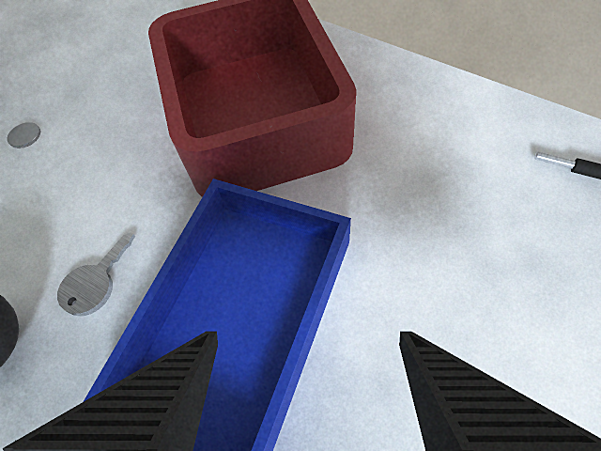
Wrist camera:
how far do I still have to push forward to be even with the key Answer: 5.1 centimeters.
gripper pushed 7 centimeters where it points... still short of the coin? Answer: Yes.
Figure out whether the plug lies left or right of the hand. Answer: Right, as far as I can tell.
Give me the side offset to the tray located at (251, 303), measured from the fingertips. Answer: Best guess: 2.4 centimeters left.
Would you say the key is left or right of the gripper? Answer: My answer: left.
How far away along the pointing direction is the tray located at (251, 303) from the gripper fingertips? Answer: The tray located at (251, 303) is 4.0 centimeters ahead.
